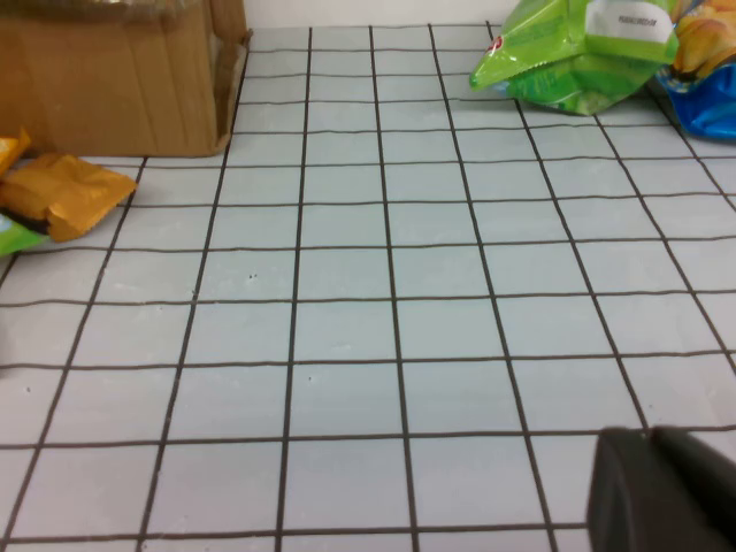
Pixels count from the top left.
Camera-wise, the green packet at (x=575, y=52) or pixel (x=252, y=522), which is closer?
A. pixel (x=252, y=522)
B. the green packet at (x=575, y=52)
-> A
